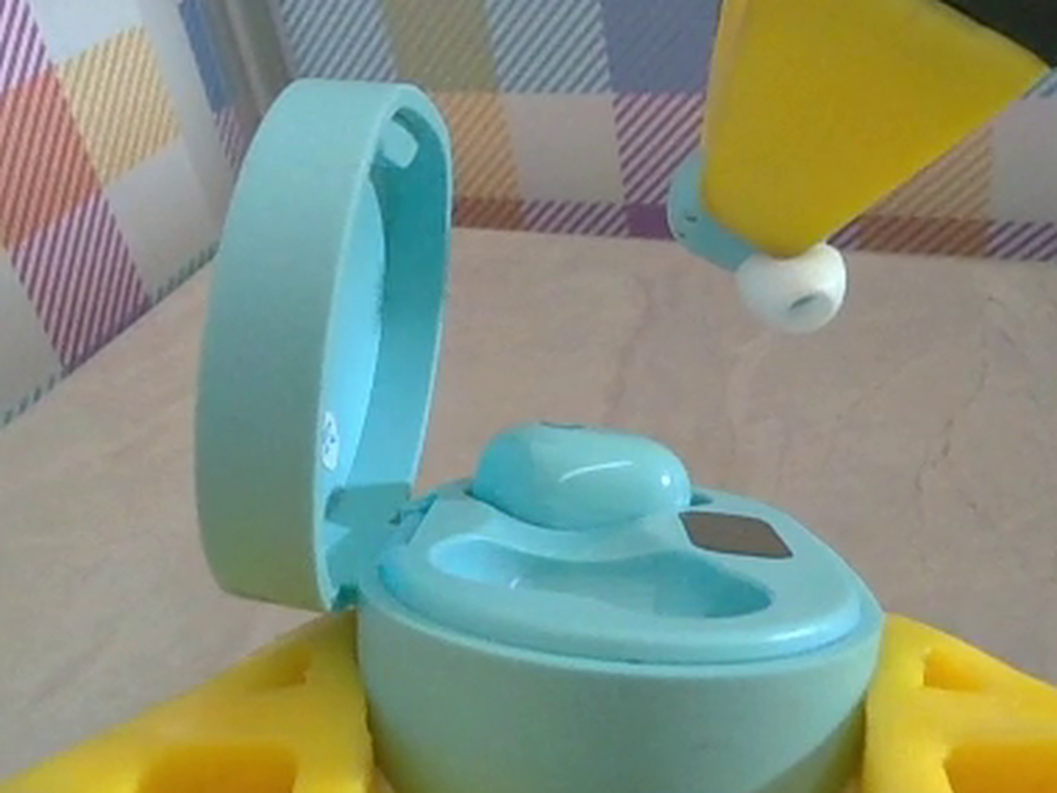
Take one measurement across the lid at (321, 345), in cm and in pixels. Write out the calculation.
True size ≈ 3.6 cm
Endpoints: (283, 603), (361, 83)
Size in pixels = √((361 - 283)² + (603 - 83)²) = 526 px
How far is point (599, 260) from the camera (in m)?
0.732
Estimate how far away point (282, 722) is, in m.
0.069
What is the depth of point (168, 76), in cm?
80.0
